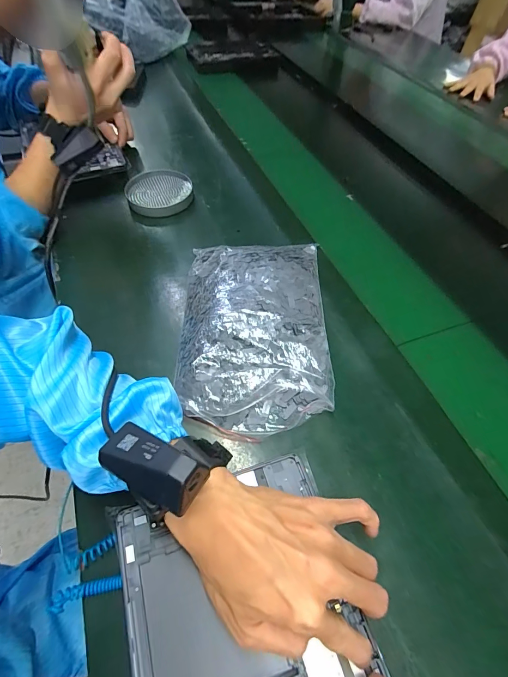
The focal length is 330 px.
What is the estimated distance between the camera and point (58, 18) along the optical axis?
0.448 metres

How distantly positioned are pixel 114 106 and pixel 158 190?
141 mm

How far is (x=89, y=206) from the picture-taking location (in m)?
0.596

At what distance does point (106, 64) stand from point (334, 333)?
17.64 inches

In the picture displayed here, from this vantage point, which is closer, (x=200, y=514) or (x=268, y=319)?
(x=200, y=514)

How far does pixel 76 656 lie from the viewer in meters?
0.362

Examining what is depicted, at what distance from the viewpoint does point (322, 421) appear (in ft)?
1.198

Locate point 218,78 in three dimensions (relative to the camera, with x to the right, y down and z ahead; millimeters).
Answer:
(-102, -752, 961)

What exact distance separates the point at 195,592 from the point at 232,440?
132 mm

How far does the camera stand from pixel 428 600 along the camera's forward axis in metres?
0.281

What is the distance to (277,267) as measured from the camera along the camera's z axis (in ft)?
1.498

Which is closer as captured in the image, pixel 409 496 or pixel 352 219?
pixel 409 496

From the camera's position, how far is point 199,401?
0.354 meters

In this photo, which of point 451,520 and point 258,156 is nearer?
point 451,520

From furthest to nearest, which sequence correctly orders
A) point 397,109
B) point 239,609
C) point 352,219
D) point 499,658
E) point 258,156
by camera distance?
1. point 397,109
2. point 258,156
3. point 352,219
4. point 499,658
5. point 239,609

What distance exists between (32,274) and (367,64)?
62.82 inches

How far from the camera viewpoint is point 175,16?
3.319 ft

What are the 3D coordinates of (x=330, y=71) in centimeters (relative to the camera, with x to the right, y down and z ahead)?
(32.8, -114.2, 142.0)

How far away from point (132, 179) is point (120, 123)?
159mm

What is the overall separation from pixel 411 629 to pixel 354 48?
1.841m

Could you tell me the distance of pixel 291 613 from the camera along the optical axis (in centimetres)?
19.6

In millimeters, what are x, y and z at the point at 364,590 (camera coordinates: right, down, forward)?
(72, 163, 215)

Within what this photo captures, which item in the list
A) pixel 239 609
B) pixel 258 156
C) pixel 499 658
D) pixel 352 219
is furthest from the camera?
pixel 258 156
